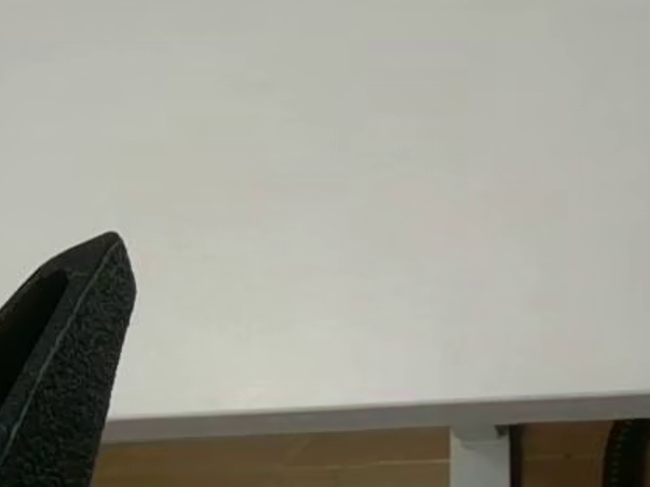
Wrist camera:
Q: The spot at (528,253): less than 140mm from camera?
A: no
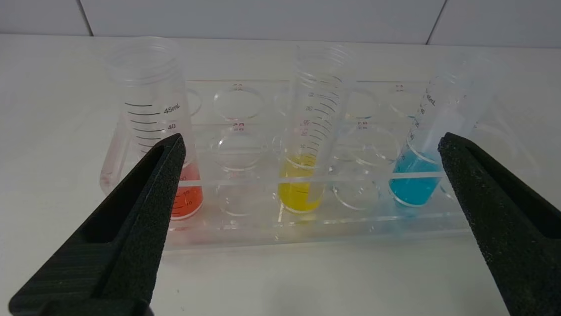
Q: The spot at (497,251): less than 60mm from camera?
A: no
